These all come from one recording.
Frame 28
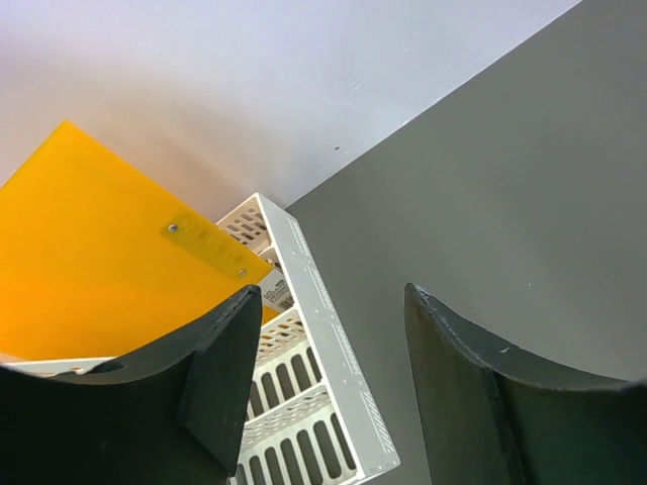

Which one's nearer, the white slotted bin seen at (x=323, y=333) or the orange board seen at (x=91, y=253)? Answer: The orange board.
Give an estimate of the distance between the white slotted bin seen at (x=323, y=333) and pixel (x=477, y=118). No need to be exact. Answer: Approx. 31 centimetres.
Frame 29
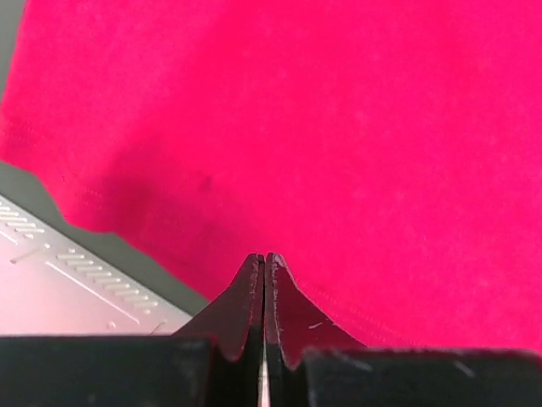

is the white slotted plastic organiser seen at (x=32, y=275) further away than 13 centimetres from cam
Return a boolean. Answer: True
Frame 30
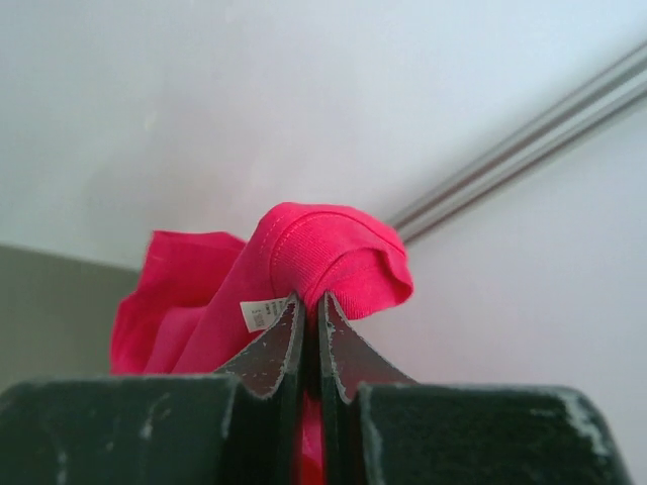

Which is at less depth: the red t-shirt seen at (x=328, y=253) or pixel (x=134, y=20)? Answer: The red t-shirt seen at (x=328, y=253).
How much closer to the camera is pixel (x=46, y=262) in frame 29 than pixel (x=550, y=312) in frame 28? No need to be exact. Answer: 14 centimetres.
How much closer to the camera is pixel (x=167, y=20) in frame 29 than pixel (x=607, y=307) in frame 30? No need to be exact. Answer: 11 centimetres.
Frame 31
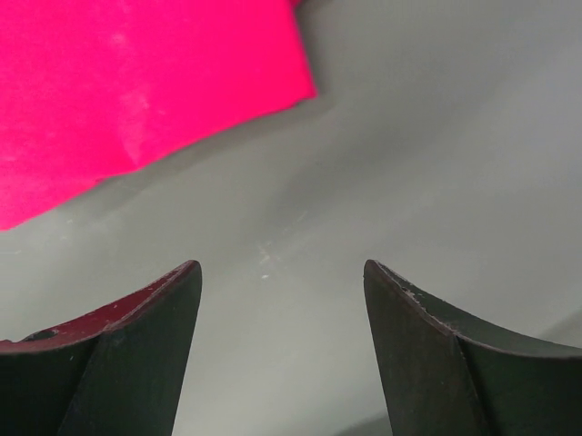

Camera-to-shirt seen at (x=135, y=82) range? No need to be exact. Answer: Approx. 17 centimetres.
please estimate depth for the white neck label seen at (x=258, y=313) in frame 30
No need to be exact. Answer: Approx. 14 centimetres.
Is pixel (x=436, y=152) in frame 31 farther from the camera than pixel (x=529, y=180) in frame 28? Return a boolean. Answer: False
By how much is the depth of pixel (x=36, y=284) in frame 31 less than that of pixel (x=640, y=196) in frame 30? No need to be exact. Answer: 7 centimetres.
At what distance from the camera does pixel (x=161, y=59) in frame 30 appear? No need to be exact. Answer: Approx. 27 centimetres.
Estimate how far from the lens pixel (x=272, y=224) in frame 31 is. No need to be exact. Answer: Approx. 22 centimetres.
